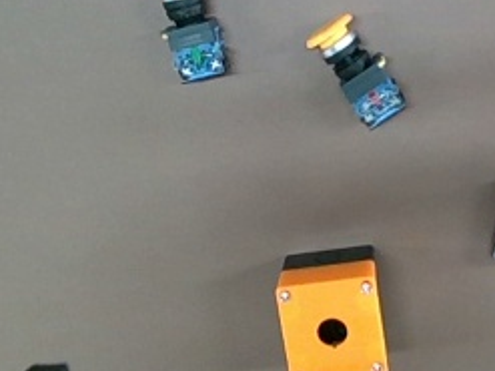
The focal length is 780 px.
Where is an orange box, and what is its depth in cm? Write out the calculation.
Location: (327, 289)
Endpoints: (281, 323), (380, 310)
Apparent size = sqrt((380 - 281)**2 + (323 - 310)**2) = 100 px
Actual size ~ 7.2 cm
Depth = focal length * actual size / apparent size = 780 * 7.2 / 100 = 56.2 cm
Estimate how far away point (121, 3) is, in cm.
57.3
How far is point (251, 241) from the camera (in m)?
0.61
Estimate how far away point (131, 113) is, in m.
0.59
